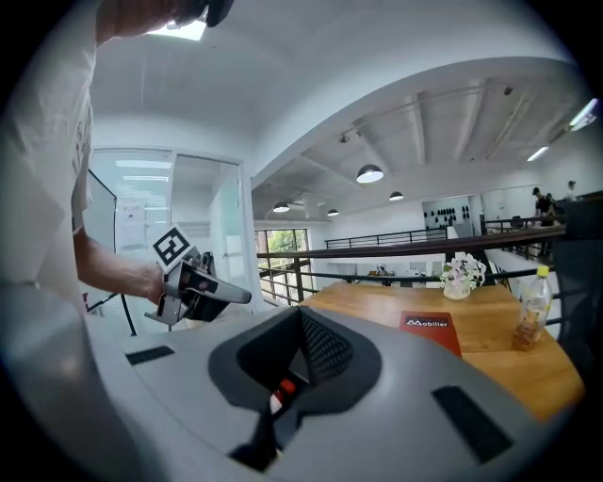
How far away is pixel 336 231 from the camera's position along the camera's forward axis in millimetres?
6928

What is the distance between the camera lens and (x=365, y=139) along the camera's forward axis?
295.2 cm

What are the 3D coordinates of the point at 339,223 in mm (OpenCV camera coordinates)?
(1816, -785, 6790)

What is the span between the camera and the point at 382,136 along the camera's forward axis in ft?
9.678

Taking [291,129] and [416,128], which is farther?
[416,128]

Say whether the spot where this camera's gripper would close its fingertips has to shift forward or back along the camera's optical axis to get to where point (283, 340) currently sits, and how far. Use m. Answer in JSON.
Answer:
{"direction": "back", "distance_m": 0.023}

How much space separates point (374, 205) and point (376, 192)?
1.807 feet

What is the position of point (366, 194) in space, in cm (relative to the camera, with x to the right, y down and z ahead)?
(272.4, -191.5, 556.2)

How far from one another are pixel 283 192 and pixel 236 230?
3.701m

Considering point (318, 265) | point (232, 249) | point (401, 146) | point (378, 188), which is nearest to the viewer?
point (232, 249)

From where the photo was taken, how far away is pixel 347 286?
33.62 inches

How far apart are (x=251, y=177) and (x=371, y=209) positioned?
5.370 meters

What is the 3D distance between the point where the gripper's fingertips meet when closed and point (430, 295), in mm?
752

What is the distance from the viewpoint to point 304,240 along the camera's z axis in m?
7.284

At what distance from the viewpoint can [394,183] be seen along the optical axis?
4.786 m

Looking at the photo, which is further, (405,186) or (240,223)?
(405,186)

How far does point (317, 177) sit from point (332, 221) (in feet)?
9.200

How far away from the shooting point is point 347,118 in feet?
3.343

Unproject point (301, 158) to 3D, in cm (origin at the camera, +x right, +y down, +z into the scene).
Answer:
(-1.3, -223.3, 360.6)

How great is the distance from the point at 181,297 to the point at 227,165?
2195 mm

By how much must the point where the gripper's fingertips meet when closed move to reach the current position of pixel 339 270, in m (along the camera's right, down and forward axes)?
(1.766, 1.417, 6.417)

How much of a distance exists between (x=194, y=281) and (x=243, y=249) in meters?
1.797

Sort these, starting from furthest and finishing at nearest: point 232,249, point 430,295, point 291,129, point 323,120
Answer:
point 232,249, point 291,129, point 323,120, point 430,295

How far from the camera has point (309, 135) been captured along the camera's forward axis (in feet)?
4.078

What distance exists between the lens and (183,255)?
0.185 m

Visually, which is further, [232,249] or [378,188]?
[378,188]

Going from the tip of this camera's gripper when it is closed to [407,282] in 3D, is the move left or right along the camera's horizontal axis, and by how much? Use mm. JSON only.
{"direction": "right", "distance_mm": 726}
